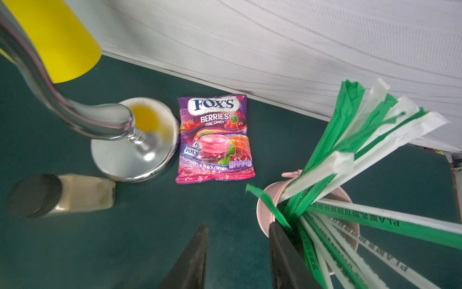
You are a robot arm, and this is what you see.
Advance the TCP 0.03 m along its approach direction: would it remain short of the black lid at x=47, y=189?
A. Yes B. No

A

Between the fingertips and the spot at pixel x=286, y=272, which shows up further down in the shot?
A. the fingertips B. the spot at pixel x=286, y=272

B

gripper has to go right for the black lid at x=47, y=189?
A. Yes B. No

B

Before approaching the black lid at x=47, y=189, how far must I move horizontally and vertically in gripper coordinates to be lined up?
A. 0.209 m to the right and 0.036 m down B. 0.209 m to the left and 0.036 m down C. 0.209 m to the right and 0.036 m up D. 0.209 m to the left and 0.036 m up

B

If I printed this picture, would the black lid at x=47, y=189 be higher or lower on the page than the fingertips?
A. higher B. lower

A

